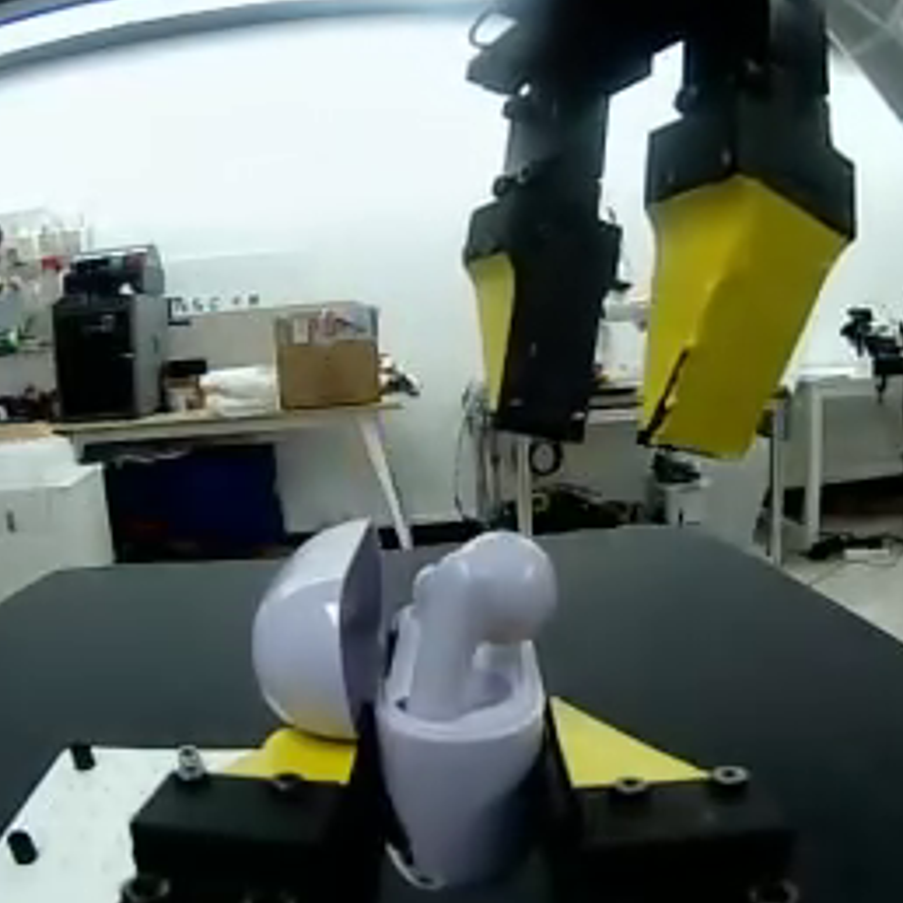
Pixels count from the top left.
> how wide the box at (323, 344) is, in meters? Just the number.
0.34
